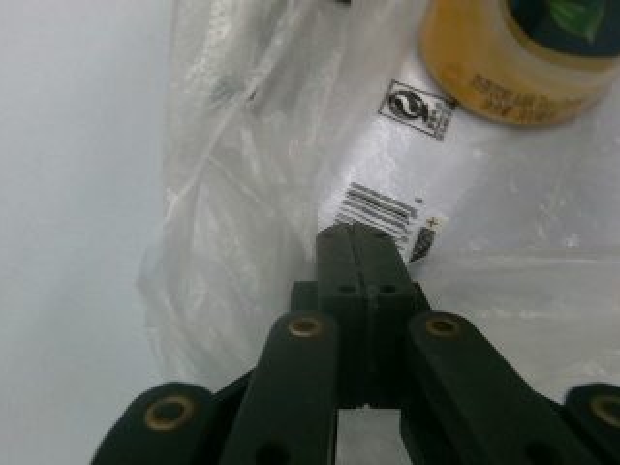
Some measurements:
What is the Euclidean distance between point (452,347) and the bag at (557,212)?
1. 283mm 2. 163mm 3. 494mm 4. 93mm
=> 4. 93mm
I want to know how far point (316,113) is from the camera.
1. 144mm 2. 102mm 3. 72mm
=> 1. 144mm
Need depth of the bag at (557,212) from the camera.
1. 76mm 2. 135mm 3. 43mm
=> 2. 135mm
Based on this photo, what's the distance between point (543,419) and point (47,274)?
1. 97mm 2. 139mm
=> 2. 139mm
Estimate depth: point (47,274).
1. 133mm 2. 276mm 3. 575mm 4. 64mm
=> 1. 133mm
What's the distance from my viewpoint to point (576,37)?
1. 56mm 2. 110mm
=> 2. 110mm
